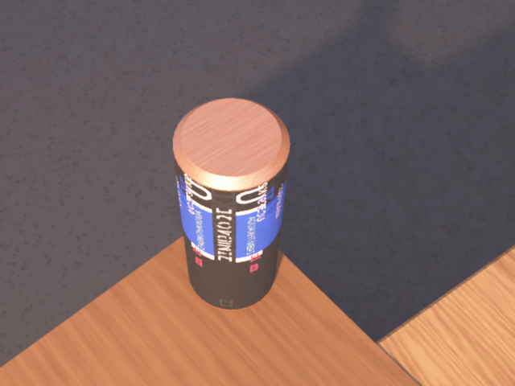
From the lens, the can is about 30 cm away.
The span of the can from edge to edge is 5 cm.
